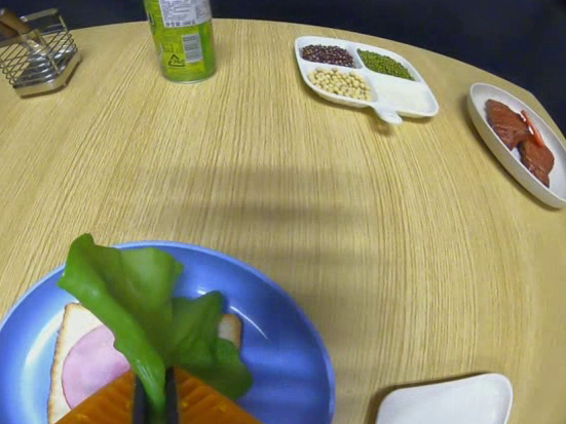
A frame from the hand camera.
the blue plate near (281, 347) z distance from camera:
18.0 cm
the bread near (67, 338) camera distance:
15.2 cm
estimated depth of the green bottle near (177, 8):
25.0 cm
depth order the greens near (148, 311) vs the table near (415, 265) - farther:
the table
